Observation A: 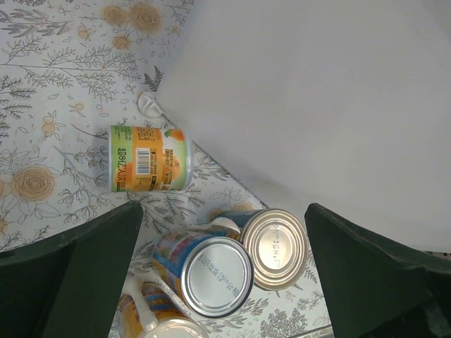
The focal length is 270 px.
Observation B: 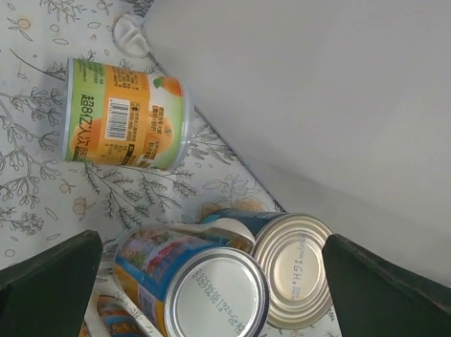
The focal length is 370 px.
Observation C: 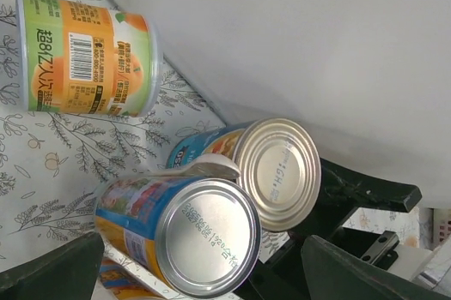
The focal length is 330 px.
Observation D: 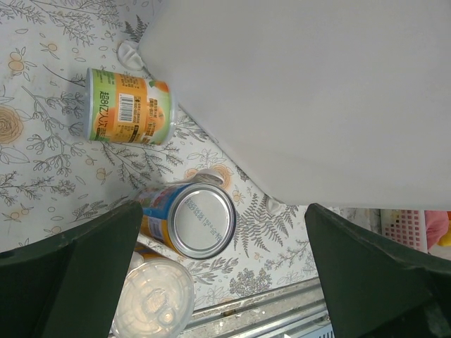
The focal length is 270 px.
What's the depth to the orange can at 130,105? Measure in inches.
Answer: 10.6
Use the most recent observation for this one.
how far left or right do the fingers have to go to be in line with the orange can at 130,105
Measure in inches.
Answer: left: 3.6
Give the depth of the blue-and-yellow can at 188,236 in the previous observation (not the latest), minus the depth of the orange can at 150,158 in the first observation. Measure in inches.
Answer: -4.4
